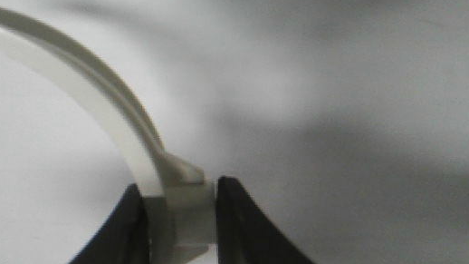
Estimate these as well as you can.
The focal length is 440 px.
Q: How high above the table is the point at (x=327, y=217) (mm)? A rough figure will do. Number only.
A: 0
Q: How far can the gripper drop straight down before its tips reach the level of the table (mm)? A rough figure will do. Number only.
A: 54
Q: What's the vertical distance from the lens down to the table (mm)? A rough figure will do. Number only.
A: 161
